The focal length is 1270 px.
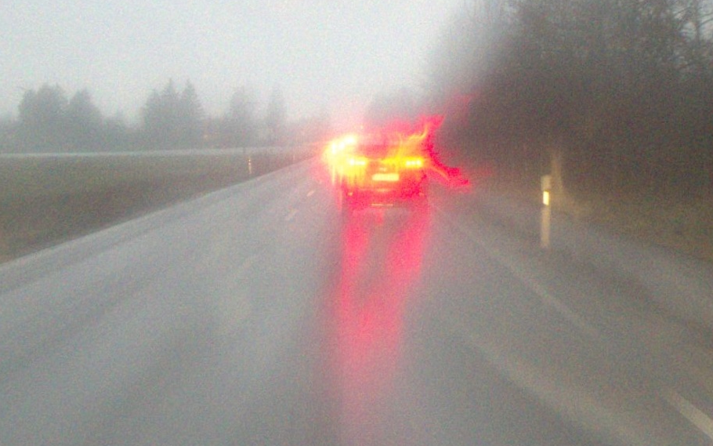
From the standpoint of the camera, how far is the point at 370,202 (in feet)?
80.3

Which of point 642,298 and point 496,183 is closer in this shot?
point 642,298

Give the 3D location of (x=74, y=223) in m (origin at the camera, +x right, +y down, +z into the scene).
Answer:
(-5.93, 0.01, 26.79)

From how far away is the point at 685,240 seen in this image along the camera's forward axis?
22.1 m

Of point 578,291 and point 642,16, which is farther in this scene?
point 642,16

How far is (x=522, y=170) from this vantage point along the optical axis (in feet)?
63.1

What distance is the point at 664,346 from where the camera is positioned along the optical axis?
10.4 metres

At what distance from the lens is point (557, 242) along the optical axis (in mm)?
19209

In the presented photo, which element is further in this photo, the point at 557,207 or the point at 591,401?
the point at 557,207

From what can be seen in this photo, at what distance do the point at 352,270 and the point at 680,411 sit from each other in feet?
56.0

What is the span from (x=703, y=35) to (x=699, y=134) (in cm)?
516

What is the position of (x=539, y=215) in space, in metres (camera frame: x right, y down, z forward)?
(2.77, -0.11, 19.19)

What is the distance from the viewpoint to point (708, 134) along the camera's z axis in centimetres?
3459

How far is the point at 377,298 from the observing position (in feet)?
80.4

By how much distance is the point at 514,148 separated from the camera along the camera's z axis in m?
19.2

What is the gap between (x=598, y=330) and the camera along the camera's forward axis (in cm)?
1066

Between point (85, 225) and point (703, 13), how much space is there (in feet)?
69.0

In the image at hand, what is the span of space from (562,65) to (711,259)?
3347 centimetres

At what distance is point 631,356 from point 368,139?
15.5m

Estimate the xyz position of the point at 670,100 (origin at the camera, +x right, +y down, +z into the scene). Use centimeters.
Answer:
(963, -356, 3846)

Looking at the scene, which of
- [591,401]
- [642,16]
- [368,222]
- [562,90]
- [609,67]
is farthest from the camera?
[562,90]

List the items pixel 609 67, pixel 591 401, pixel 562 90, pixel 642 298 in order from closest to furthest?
pixel 591 401 → pixel 642 298 → pixel 609 67 → pixel 562 90

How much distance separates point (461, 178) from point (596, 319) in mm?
13452
